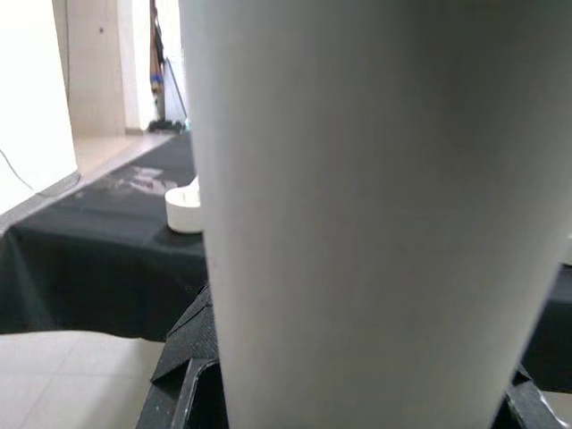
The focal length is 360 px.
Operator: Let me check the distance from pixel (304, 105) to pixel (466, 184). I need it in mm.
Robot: 25mm
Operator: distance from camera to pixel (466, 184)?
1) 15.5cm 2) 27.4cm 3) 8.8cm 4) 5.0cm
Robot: 4
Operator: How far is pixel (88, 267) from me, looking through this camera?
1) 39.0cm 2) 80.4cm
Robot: 1
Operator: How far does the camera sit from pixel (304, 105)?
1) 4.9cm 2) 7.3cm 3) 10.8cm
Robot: 1
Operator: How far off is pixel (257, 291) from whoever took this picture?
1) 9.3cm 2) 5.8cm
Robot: 2
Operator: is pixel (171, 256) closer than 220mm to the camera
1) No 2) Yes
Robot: 1
